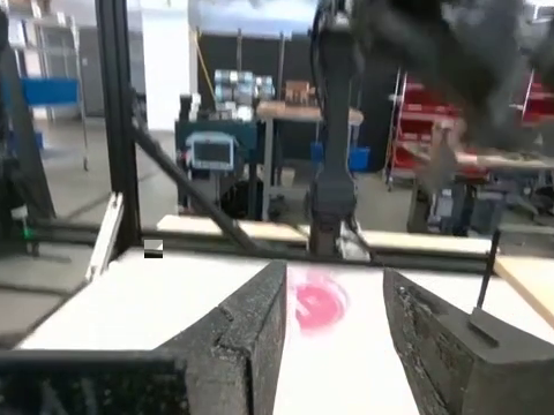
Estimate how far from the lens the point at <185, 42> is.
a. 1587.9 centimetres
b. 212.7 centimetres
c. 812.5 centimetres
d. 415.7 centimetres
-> d.
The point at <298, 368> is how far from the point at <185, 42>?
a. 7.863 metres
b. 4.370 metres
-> b.
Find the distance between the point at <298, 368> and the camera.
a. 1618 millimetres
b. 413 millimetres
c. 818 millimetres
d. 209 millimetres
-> b.
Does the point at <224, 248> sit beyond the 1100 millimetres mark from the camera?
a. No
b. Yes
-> a.
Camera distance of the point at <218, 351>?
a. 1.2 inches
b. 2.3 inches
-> b.
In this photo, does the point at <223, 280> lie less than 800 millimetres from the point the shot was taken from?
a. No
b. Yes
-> b.
